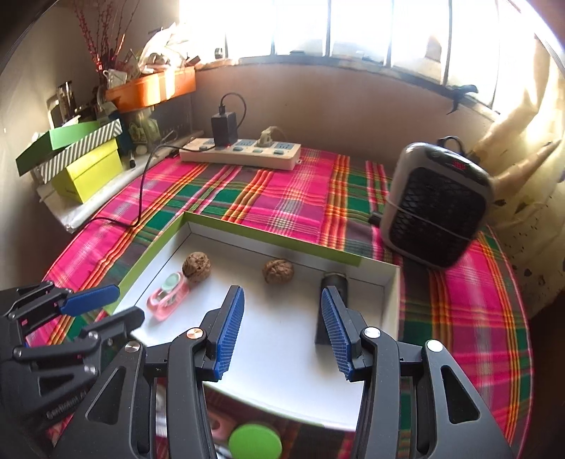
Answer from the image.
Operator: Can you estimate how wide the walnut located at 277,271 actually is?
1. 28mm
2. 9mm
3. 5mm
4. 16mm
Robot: 1
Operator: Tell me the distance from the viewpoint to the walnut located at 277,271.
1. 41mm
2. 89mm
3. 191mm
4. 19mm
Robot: 3
